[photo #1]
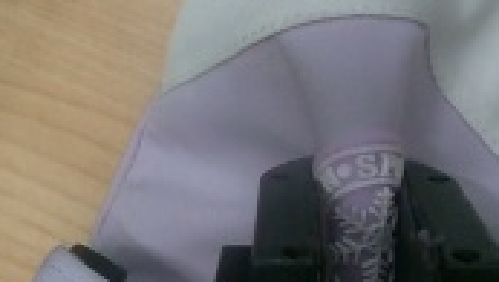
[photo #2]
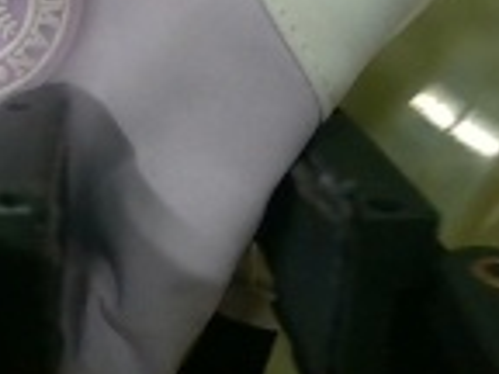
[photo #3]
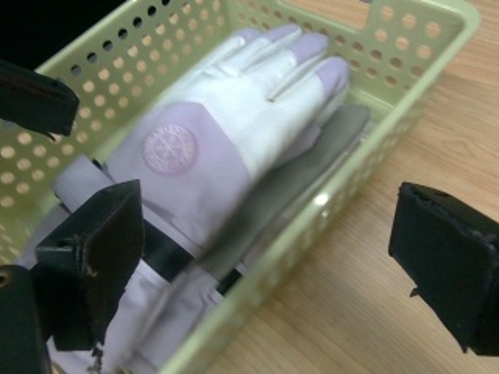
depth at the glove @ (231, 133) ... 7.3 in.
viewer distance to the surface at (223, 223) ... 6.6 in.
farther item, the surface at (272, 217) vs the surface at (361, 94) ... The surface at (361, 94).
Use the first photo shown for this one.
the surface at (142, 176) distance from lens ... 5.6 in.
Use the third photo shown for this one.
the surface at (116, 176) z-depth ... 7.3 in.
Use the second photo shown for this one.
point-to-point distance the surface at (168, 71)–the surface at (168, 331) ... 1.2 in.
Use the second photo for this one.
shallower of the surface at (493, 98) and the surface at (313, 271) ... The surface at (313, 271).
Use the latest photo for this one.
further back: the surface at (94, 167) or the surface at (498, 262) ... The surface at (94, 167).
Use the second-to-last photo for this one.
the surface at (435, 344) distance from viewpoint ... 2.9 in.
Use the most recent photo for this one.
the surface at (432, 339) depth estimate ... 7.4 in.
